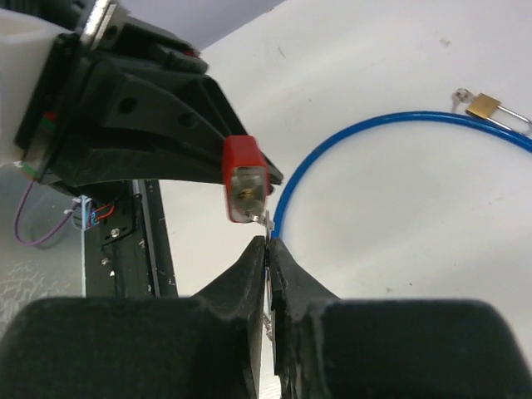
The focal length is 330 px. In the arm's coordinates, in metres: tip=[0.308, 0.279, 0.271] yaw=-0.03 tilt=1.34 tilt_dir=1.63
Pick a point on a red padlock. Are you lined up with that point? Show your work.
Red padlock: pixel (244, 166)
Where the gripper would land if lowered straight down: (351, 312)
Gap right in the picture: about -0.002 m
Gap up in the picture: about 0.029 m
Picture right, in the arm's axes = (cos(yaw), sin(yaw)) = (cos(-0.03), sin(-0.03)) = (1.000, -0.030)
Picture up, in the arm's axes = (-sin(yaw), cos(yaw)) = (0.030, 1.000)
Move = gap right * picture right + gap up * picture up = -0.002 * (1.000, -0.030) + 0.029 * (0.030, 1.000) = (-0.001, 0.029) m
New position = tip + move = (0.308, 0.279) + (-0.001, 0.029) = (0.307, 0.308) m
Length of the move = sqrt((-0.001)^2 + 0.029^2) = 0.029 m
Lined up (within 0.02 m)? 0.029 >= 0.02, so no
